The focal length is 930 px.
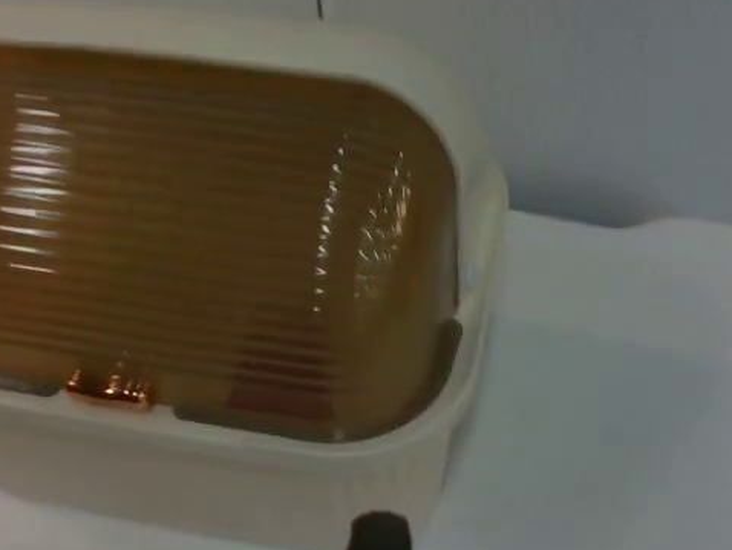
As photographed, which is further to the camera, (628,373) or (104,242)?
(628,373)

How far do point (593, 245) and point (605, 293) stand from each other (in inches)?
2.00

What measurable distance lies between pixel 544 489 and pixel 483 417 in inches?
2.57

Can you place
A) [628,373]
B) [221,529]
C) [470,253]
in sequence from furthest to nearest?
[628,373] → [221,529] → [470,253]

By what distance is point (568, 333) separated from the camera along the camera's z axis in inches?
26.30

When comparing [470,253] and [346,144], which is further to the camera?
[470,253]

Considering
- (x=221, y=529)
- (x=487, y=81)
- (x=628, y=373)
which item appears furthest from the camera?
(x=487, y=81)

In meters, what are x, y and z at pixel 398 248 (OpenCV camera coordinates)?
(0.015, -0.012, 0.436)

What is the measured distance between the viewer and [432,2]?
676 mm

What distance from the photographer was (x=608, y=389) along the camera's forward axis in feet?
2.070

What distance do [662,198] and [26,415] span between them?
49.7 cm

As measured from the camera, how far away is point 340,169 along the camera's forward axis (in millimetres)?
426

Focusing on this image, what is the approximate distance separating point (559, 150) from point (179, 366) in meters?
0.397

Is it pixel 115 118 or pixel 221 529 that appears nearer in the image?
pixel 115 118

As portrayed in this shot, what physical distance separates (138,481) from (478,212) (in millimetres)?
244

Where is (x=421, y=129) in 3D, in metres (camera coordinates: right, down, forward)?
(0.025, -0.066, 0.430)

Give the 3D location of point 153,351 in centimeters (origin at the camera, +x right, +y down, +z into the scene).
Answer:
(-10.2, 3.7, 44.5)

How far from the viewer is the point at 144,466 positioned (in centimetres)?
50.2

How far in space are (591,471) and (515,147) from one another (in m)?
0.273

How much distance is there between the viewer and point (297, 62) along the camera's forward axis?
0.426m

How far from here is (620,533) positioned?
55.4 centimetres

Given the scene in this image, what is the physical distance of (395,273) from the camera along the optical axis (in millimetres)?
437

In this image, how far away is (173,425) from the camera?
0.451 metres
